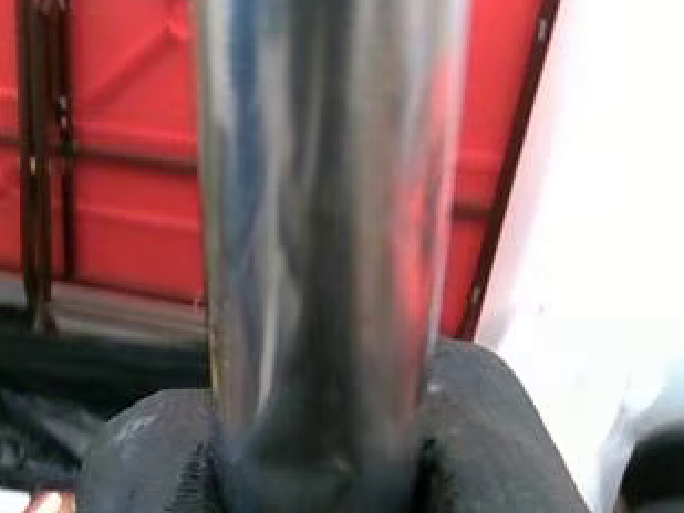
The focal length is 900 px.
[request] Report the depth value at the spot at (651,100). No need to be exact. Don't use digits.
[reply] One thousand one hundred seventy-one millimetres
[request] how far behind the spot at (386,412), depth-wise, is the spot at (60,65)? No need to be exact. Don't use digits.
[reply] One thousand seventy-four millimetres
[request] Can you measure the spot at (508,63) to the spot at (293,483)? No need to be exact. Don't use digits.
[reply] One thousand eighty-three millimetres
